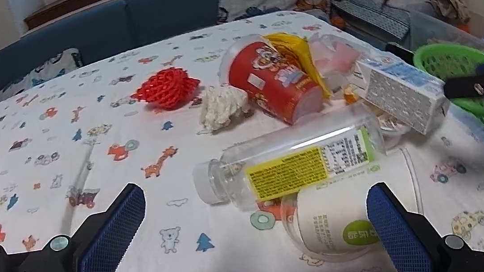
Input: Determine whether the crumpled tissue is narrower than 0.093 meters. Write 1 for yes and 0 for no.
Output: 1
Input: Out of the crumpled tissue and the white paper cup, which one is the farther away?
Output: The crumpled tissue.
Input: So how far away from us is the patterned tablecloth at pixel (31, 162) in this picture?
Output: 0.323 meters.
